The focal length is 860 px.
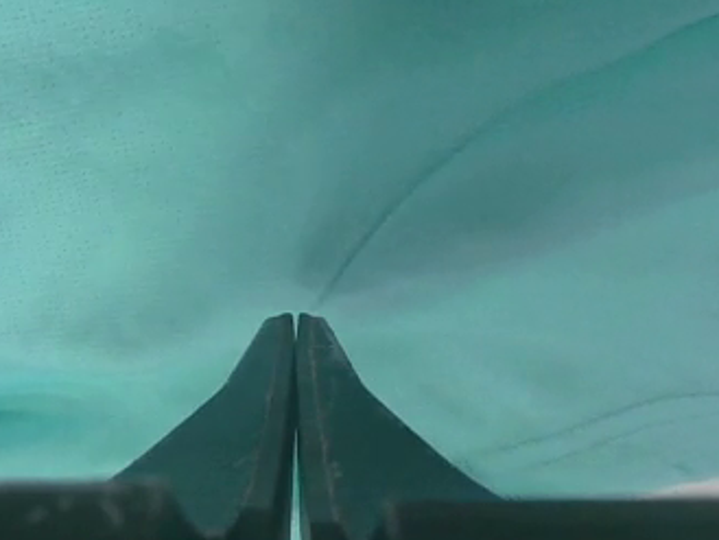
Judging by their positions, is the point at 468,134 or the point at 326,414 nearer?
the point at 326,414

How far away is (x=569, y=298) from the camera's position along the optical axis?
177 mm

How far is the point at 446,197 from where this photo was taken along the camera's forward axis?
6.55 inches

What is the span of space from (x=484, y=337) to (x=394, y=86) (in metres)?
0.06

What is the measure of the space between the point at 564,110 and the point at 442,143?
0.02 m

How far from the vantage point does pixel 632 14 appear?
0.14 metres

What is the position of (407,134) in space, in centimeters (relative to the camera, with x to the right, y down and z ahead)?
(0.9, -2.6, 16.2)

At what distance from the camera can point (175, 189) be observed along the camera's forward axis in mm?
177

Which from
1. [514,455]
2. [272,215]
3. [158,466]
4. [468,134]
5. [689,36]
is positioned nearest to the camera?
[158,466]

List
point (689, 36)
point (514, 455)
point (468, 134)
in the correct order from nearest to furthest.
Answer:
point (689, 36), point (468, 134), point (514, 455)

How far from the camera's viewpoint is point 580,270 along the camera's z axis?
17.0cm

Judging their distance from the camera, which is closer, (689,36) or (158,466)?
(158,466)

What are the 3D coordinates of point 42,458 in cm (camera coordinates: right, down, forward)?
(-9.6, 5.7, 25.5)

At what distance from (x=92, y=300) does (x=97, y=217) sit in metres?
0.02

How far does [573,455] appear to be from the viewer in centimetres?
20.9

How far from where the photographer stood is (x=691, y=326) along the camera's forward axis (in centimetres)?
17.6

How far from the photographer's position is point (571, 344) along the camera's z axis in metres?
0.19

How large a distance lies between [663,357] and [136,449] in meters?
0.15

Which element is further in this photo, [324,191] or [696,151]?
[324,191]

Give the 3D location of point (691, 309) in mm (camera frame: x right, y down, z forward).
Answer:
(65, 8, 173)

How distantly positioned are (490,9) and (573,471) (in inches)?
4.69

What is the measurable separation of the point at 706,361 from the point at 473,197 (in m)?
0.06

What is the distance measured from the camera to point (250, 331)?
0.20 m
